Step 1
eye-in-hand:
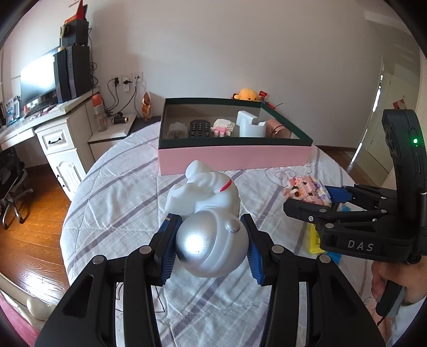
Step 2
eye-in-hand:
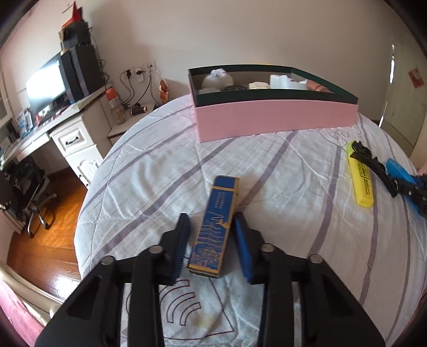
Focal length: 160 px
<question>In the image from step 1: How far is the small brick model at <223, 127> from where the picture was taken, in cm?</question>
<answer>33.7 cm</answer>
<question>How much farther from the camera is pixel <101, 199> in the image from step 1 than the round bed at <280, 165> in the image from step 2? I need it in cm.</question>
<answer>3.6 cm</answer>
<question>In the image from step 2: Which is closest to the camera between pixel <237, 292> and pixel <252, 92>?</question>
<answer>pixel <237, 292></answer>
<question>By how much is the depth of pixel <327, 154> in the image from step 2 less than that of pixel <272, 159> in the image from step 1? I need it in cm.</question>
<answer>11.2 cm</answer>
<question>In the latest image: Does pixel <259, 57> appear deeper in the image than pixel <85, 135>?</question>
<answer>yep</answer>
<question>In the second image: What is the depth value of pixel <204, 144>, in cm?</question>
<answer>19.2 cm</answer>
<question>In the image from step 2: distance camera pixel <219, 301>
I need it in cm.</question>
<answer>7.8 cm</answer>
